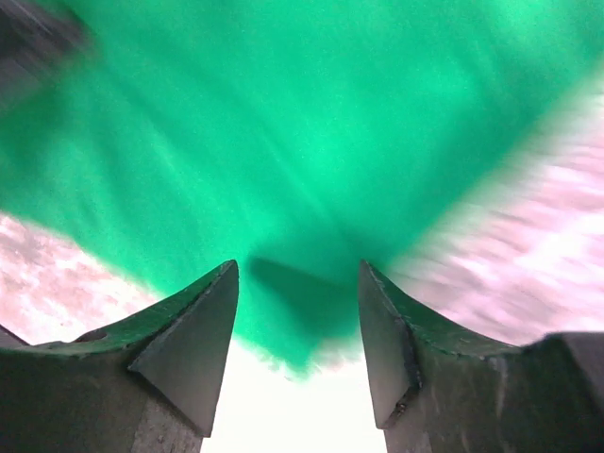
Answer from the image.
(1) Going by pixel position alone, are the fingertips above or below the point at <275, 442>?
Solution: Above
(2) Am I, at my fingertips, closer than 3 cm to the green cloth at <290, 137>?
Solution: No
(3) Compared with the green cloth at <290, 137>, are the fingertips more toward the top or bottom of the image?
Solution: Bottom
